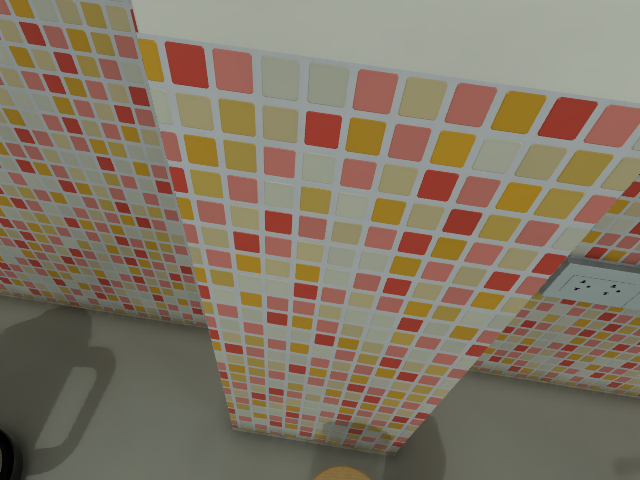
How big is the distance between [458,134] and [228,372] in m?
0.385

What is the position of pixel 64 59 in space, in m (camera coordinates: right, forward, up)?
(-0.278, 0.361, 0.196)

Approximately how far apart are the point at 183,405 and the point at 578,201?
641 mm

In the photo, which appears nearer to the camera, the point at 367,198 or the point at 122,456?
the point at 367,198

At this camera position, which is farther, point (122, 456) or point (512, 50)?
point (122, 456)

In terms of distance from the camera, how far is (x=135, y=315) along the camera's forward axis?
0.707m

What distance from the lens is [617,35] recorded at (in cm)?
14.6

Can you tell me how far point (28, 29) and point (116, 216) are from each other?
0.249 metres

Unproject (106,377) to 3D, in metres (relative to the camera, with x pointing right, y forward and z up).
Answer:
(-0.393, 0.613, -0.253)

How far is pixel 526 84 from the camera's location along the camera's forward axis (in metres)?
0.163

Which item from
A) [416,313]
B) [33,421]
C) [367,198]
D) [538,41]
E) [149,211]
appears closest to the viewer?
[538,41]

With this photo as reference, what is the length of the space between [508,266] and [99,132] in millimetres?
476

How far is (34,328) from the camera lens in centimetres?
66.8

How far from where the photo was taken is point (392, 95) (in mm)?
174

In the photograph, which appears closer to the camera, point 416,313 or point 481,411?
point 416,313

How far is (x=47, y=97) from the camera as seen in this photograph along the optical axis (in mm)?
394

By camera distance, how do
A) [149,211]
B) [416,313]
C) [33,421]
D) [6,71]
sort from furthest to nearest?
[33,421] → [149,211] → [6,71] → [416,313]

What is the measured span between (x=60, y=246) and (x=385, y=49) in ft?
2.138

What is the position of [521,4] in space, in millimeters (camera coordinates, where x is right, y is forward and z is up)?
(87, 143, 101)

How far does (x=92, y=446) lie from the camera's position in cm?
53.4

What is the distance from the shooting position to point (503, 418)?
2.058 feet

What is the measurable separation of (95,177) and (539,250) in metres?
0.533

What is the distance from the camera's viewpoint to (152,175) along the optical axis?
45.3cm
